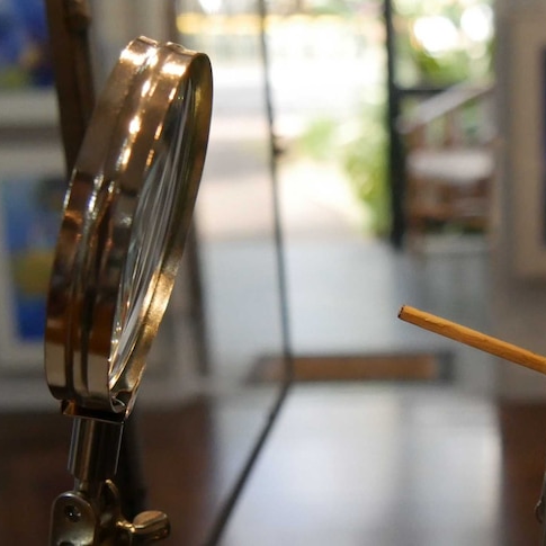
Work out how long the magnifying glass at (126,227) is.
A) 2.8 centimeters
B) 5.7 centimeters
B
